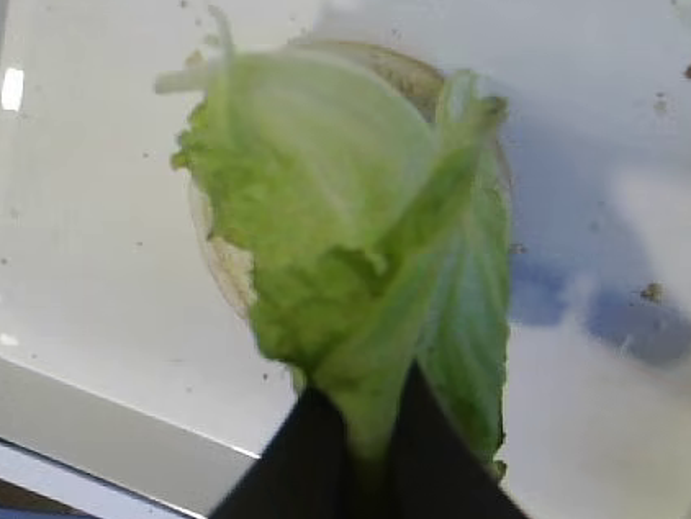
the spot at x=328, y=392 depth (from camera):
0.104 m
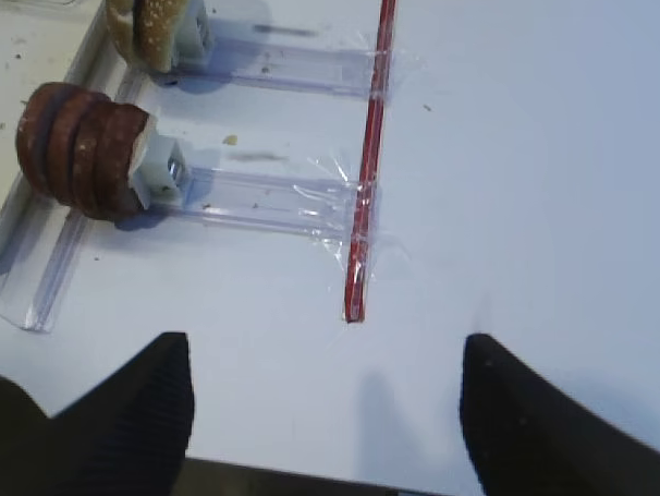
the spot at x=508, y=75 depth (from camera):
0.371 m
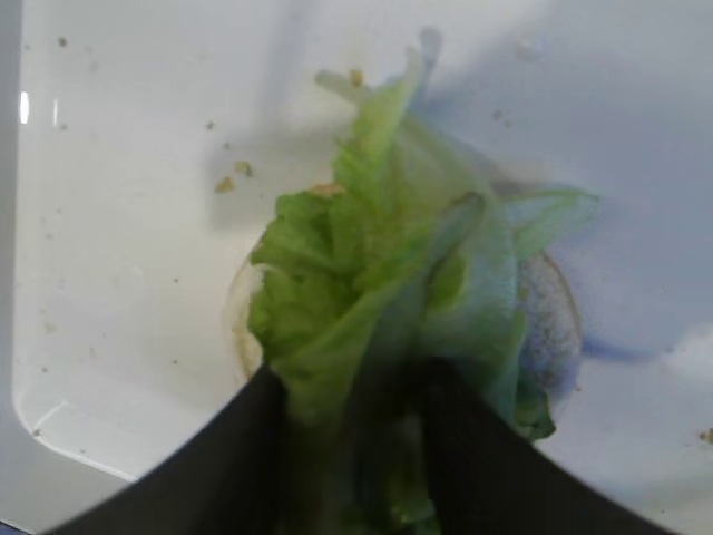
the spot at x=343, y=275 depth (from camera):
0.108 m
